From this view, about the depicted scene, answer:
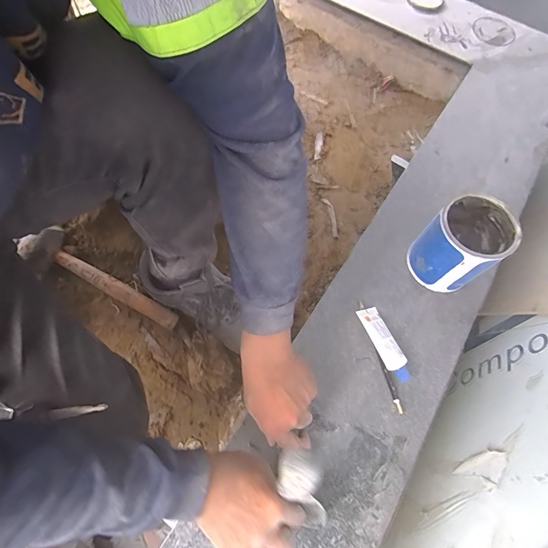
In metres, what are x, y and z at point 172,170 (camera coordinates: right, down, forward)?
(-0.082, -0.084, 0.274)

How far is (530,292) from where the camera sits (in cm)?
73.4

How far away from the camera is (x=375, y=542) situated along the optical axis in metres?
0.400

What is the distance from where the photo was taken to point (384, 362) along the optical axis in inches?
18.44

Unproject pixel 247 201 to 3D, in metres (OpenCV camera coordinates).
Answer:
(-0.022, -0.061, 0.281)

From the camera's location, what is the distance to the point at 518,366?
0.644m

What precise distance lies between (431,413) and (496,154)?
0.513 metres

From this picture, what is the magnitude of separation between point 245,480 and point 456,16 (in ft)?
3.617

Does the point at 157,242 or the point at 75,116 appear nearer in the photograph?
the point at 75,116

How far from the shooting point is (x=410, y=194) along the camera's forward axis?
60.6 centimetres

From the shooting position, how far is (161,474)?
29.6cm

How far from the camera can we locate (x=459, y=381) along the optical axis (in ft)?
2.511

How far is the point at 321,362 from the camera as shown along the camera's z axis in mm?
480

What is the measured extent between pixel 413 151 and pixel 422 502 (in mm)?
772

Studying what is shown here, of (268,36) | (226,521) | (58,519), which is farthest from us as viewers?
(226,521)

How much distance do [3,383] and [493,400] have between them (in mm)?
775

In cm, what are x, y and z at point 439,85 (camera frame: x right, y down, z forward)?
(43.4, -49.4, 88.1)

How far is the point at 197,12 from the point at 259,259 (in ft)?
0.611

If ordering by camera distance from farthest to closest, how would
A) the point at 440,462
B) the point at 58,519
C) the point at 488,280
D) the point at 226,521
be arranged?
the point at 440,462
the point at 488,280
the point at 226,521
the point at 58,519

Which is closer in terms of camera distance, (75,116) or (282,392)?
(75,116)

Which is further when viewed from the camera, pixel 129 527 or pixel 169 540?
pixel 169 540

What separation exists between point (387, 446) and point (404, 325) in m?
0.170

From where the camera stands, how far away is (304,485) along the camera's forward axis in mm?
276
